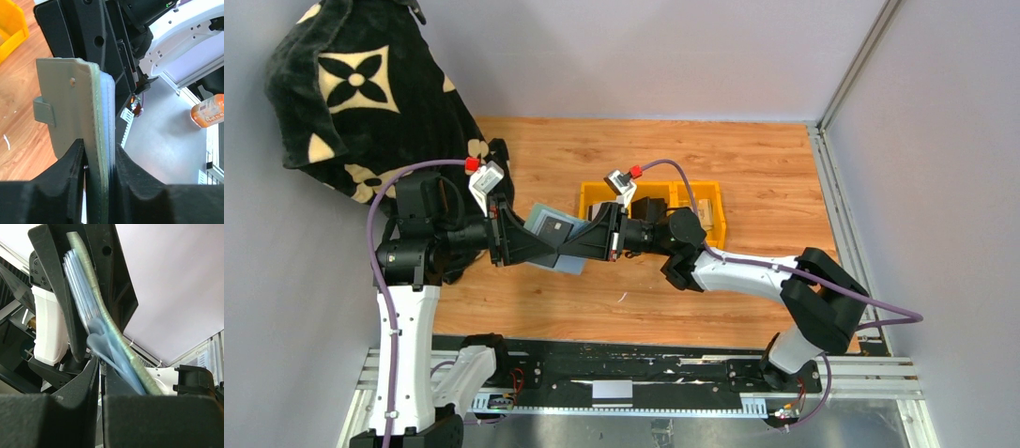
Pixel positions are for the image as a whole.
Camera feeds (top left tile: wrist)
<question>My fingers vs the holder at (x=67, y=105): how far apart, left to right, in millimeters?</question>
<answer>left: 20</answer>
